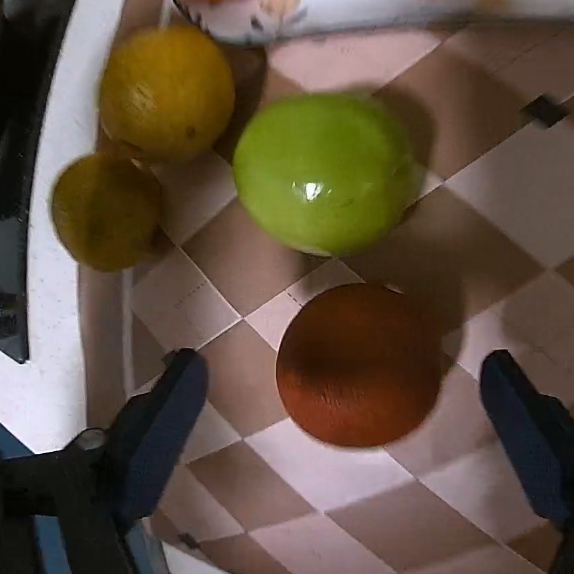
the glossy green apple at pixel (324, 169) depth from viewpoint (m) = 0.115
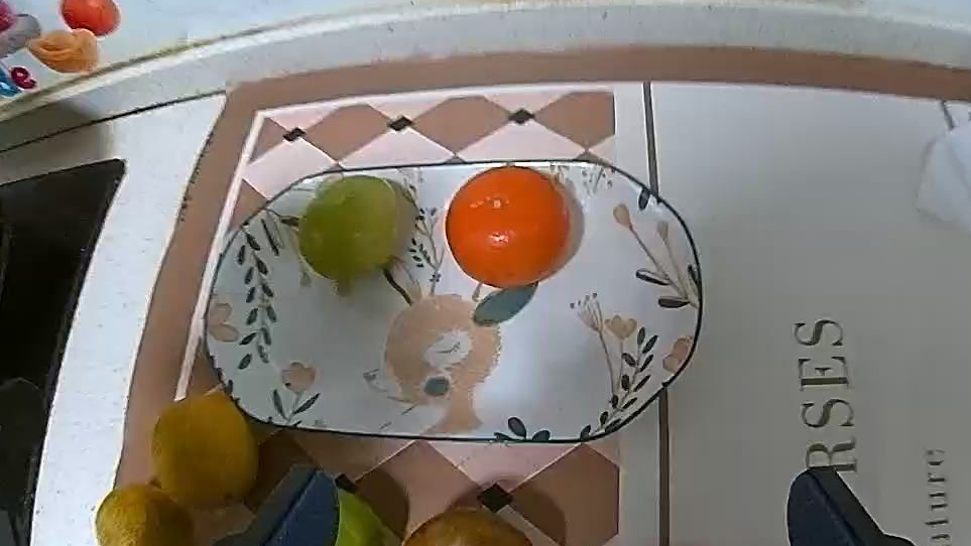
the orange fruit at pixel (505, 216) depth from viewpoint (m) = 0.298
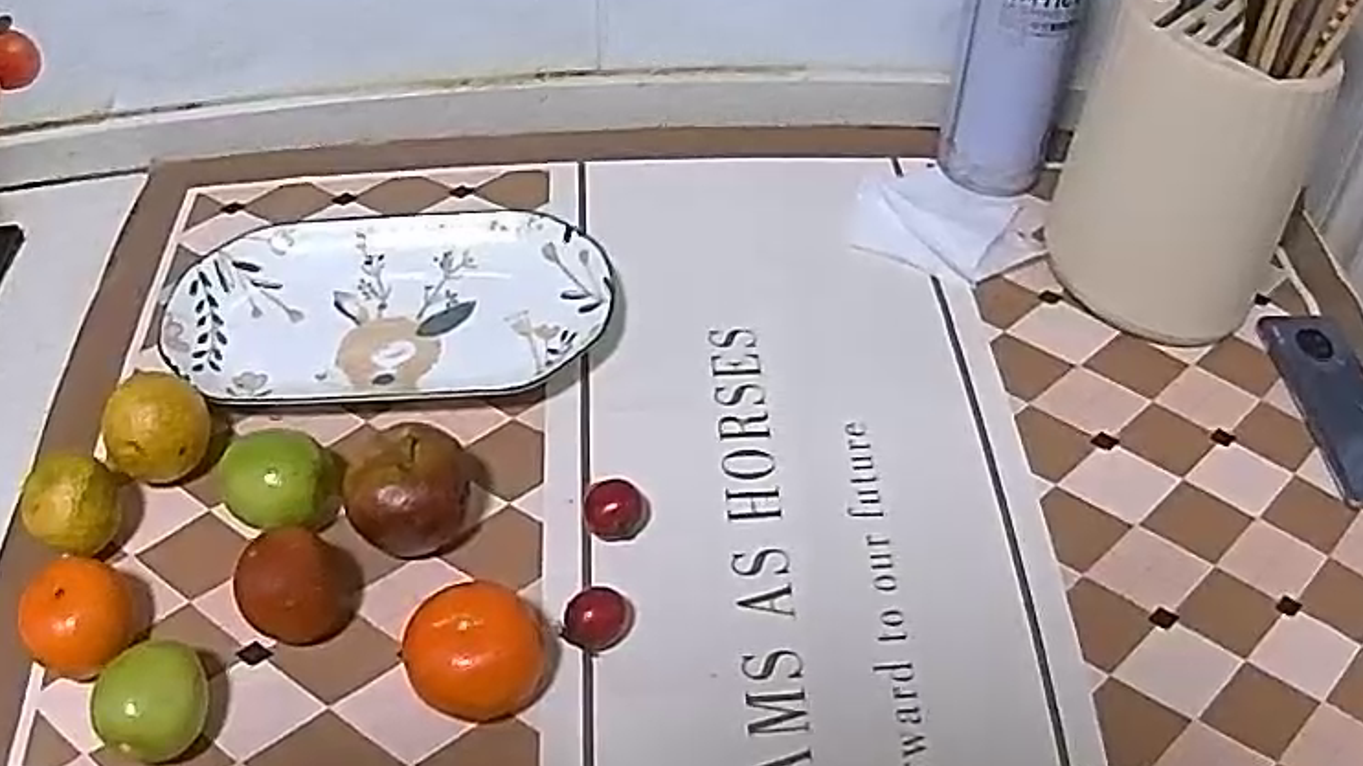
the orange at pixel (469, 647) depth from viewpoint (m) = 0.498
